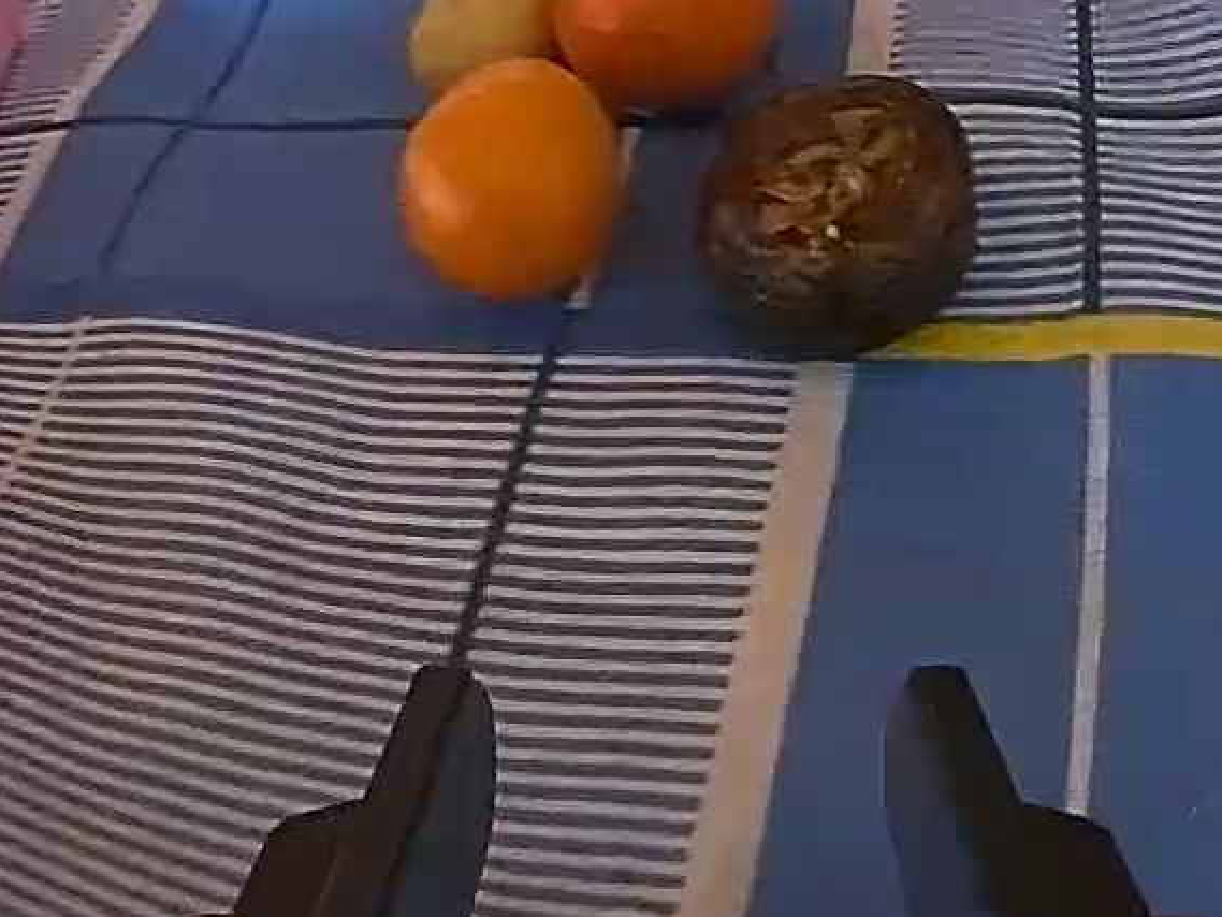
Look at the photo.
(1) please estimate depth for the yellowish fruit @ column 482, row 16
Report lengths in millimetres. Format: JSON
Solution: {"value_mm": 218}
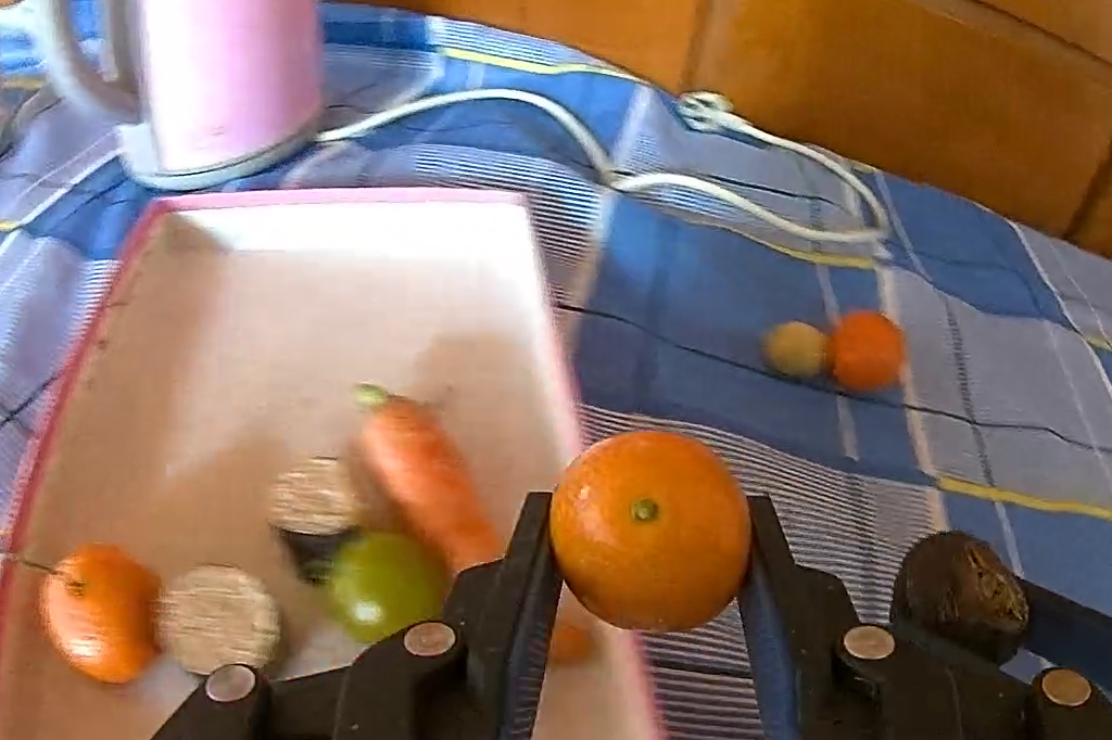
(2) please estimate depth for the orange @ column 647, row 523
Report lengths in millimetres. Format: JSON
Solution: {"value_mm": 93}
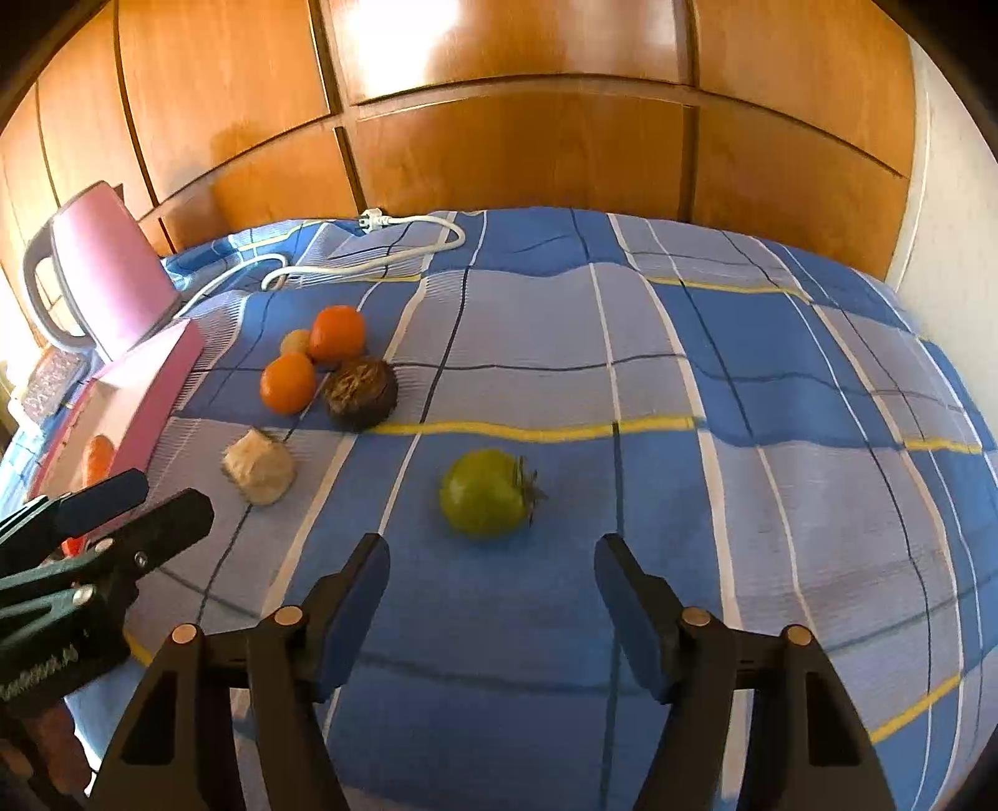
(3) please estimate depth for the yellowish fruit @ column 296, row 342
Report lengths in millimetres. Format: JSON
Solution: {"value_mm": 219}
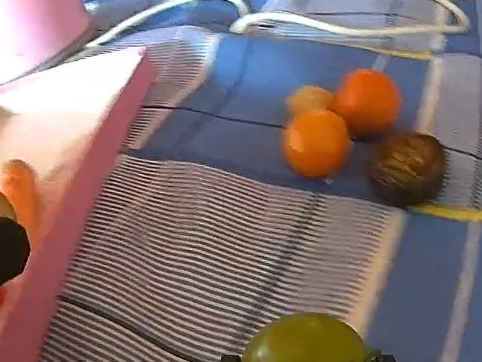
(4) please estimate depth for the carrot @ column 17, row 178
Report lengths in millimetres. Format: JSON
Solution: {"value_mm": 216}
